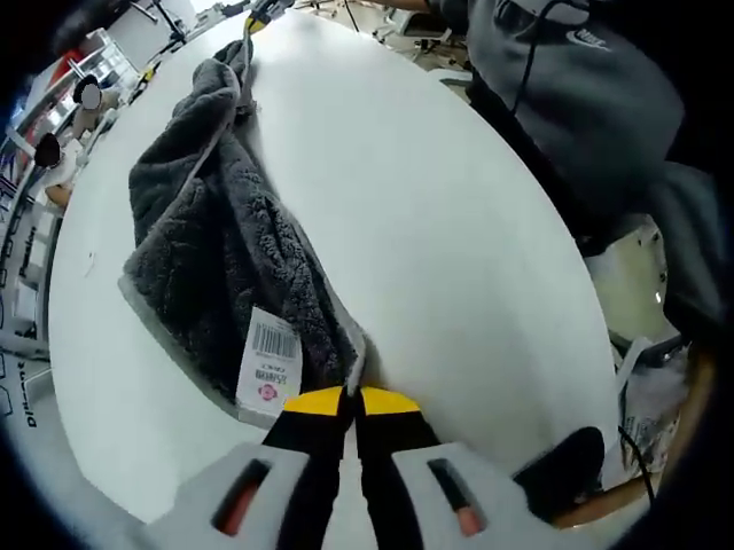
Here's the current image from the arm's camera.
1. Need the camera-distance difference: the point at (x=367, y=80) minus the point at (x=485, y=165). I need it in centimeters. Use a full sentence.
Seen from the camera, the point at (x=367, y=80) lies further off than the point at (x=485, y=165) by about 4.2 cm.
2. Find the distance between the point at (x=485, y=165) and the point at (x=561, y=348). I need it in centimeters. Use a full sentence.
The estimated distance from the point at (x=561, y=348) to the point at (x=485, y=165) is 15.2 cm.
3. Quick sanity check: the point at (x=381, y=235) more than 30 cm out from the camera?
No.
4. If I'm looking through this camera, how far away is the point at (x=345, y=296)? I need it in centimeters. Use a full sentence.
From where the picture was taken, the point at (x=345, y=296) is about 14.7 cm away.
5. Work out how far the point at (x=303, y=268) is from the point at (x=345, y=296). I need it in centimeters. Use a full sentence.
Taking depth into account, the point at (x=303, y=268) and the point at (x=345, y=296) are 3.1 cm apart.
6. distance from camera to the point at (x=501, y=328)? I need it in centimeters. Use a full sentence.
Measured from the camera, the point at (x=501, y=328) is 13.2 cm away.
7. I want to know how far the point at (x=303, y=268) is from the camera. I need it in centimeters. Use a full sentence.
The point at (x=303, y=268) sits 13.4 cm from the camera.
